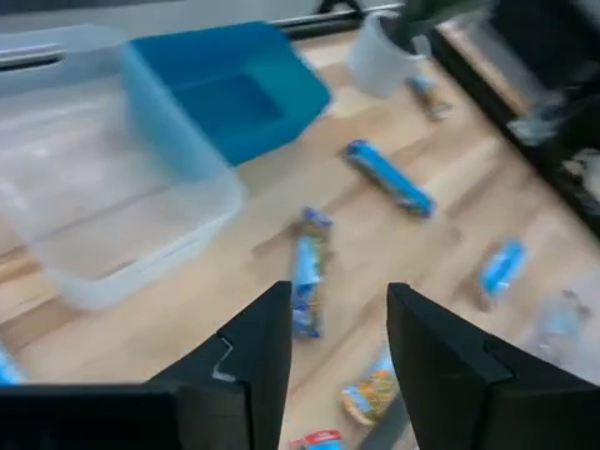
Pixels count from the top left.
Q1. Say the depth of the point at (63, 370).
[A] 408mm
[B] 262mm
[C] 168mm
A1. B

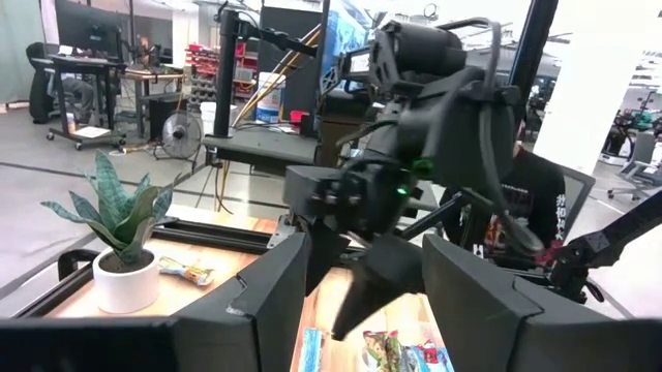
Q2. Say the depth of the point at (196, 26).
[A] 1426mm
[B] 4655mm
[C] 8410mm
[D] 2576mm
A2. B

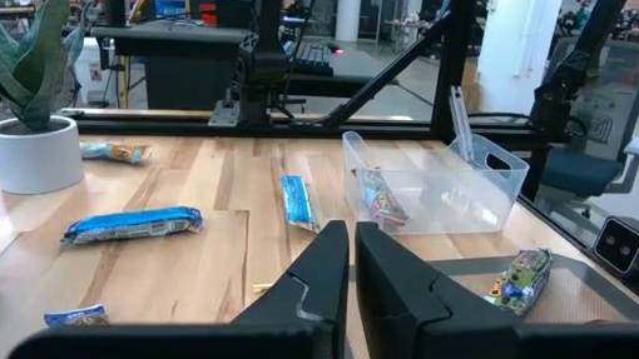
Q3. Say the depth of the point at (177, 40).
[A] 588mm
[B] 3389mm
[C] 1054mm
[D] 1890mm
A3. C

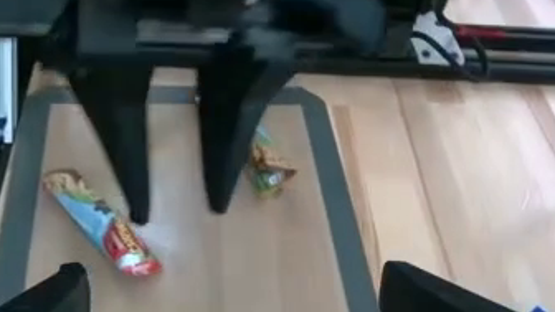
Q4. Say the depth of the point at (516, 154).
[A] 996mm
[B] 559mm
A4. B

